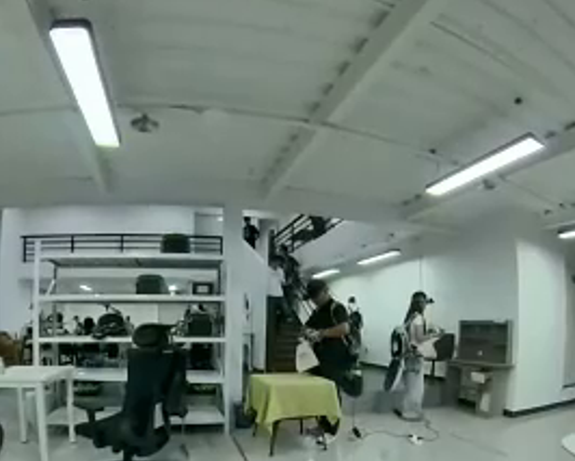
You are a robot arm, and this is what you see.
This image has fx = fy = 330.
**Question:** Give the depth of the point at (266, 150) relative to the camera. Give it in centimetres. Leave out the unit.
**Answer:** 347.7

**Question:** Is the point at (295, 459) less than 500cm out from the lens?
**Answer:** yes

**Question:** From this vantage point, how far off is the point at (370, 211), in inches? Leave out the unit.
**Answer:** 186.4

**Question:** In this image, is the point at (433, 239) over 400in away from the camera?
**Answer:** no

